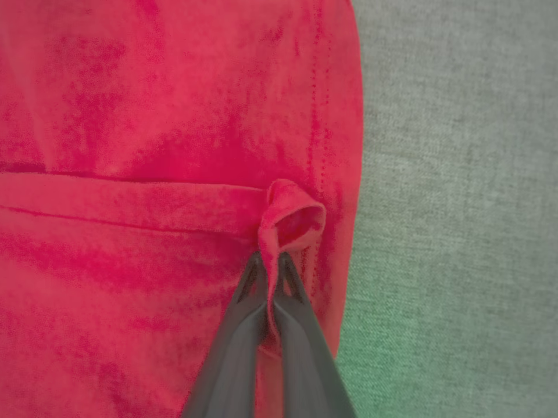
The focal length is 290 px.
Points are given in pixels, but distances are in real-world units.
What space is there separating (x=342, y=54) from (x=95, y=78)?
9.2cm

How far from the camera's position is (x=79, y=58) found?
104 mm

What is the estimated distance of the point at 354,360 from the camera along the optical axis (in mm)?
103

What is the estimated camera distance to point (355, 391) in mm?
102

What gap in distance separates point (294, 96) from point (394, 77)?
0.131 ft

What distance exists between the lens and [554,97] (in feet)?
0.364

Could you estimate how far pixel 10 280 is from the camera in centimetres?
10.0

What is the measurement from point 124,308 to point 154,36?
10.1 centimetres

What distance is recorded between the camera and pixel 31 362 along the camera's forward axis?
9.9 centimetres

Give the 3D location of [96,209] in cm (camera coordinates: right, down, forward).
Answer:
(-6.5, 0.0, 10.0)

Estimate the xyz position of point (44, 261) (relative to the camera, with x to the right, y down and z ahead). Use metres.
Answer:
(-0.086, 0.019, 0.101)

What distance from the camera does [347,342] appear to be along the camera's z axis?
103 millimetres

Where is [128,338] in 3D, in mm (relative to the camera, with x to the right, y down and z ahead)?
(-53, 46, 99)

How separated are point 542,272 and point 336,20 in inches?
4.64

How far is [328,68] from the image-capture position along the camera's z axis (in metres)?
0.102

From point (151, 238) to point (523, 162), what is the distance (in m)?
0.138

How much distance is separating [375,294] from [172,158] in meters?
0.087

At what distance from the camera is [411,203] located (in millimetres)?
105
